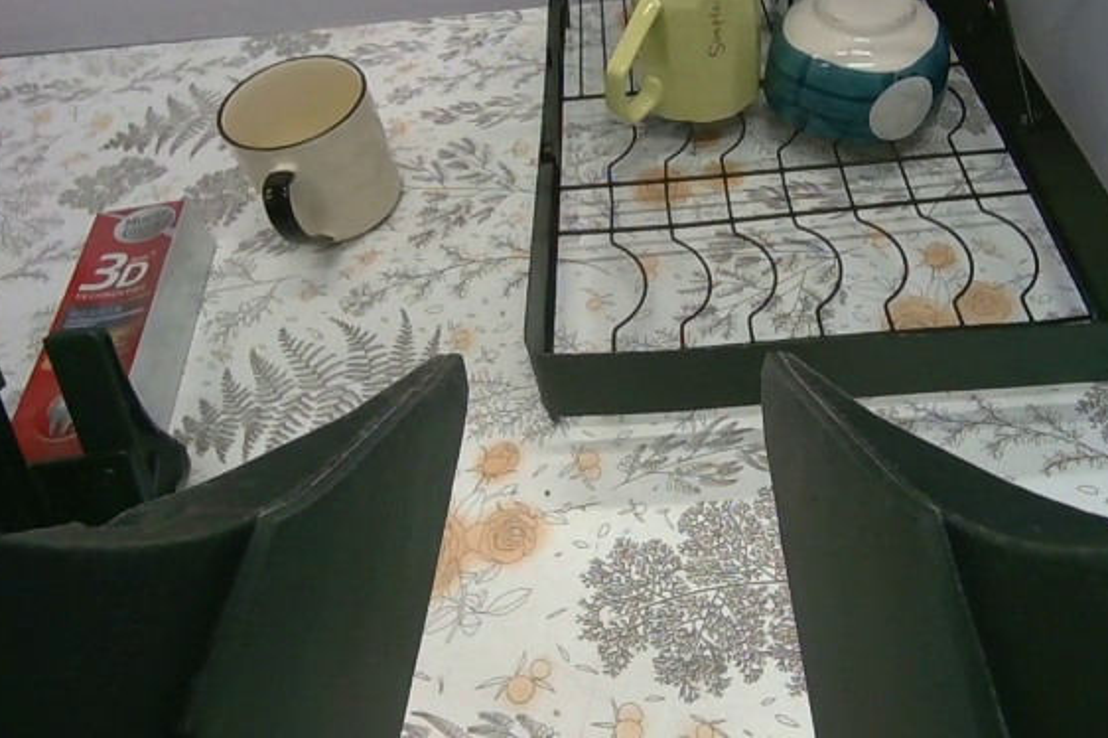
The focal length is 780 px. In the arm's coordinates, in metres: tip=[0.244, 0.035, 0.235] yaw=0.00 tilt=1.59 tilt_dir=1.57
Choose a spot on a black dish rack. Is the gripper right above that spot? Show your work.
Black dish rack: at (1036, 352)
Going straight down, the gripper lands at: (666, 678)
Error right in the picture ≈ 0.173 m
Error up in the picture ≈ 0.120 m
Picture right, in the arm's axes = (cos(yaw), sin(yaw)) = (cos(0.00), sin(0.00)) = (1.000, 0.000)
Picture up, in the arm's axes = (-sin(yaw), cos(yaw)) = (0.000, 1.000)
Move = error right × picture right + error up × picture up = 0.173 × (1.000, 0.000) + 0.120 × (0.000, 1.000) = (0.173, 0.120) m
New position = tip + move = (0.244, 0.035) + (0.173, 0.120) = (0.417, 0.155) m
Distance to move = √(0.173² + 0.120²) = 0.211 m
Lined up (within 0.02 m)? 0.211 ≥ 0.02, so no
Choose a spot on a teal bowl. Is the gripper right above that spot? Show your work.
Teal bowl: at (860, 48)
Going straight down, the gripper lands at: (666, 678)
Error right in the picture ≈ 0.128 m
Error up in the picture ≈ 0.312 m
Picture right, in the arm's axes = (cos(yaw), sin(yaw)) = (cos(0.00), sin(0.00)) = (1.000, 0.000)
Picture up, in the arm's axes = (-sin(yaw), cos(yaw)) = (0.000, 1.000)
Move = error right × picture right + error up × picture up = 0.128 × (1.000, 0.000) + 0.312 × (0.000, 1.000) = (0.128, 0.312) m
New position = tip + move = (0.244, 0.035) + (0.128, 0.312) = (0.372, 0.347) m
Distance to move = √(0.128² + 0.312²) = 0.337 m
Lined up (within 0.02 m)? 0.337 ≥ 0.02, so no
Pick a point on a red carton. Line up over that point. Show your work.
Red carton: at (137, 285)
Going straight down, the gripper lands at: (666, 678)
Error right in the picture ≈ -0.293 m
Error up in the picture ≈ 0.197 m
Picture right, in the arm's axes = (cos(yaw), sin(yaw)) = (cos(0.00), sin(0.00)) = (1.000, 0.000)
Picture up, in the arm's axes = (-sin(yaw), cos(yaw)) = (0.000, 1.000)
Move = error right × picture right + error up × picture up = -0.293 × (1.000, 0.000) + 0.197 × (0.000, 1.000) = (-0.293, 0.197) m
New position = tip + move = (0.244, 0.035) + (-0.293, 0.197) = (-0.049, 0.232) m
Distance to move = √((-0.293)² + 0.197²) = 0.353 m
Lined up to begin with (within 0.02 m)? 0.353 ≥ 0.02, so no
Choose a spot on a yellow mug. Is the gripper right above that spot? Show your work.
Yellow mug: at (692, 32)
Going straight down, the gripper lands at: (666, 678)
Error right in the picture ≈ 0.031 m
Error up in the picture ≈ 0.324 m
Picture right, in the arm's axes = (cos(yaw), sin(yaw)) = (cos(0.00), sin(0.00)) = (1.000, 0.000)
Picture up, in the arm's axes = (-sin(yaw), cos(yaw)) = (0.000, 1.000)
Move = error right × picture right + error up × picture up = 0.031 × (1.000, 0.000) + 0.324 × (0.000, 1.000) = (0.031, 0.324) m
New position = tip + move = (0.244, 0.035) + (0.031, 0.324) = (0.275, 0.359) m
Distance to move = √(0.031² + 0.324²) = 0.325 m
Lined up (within 0.02 m)? 0.325 ≥ 0.02, so no
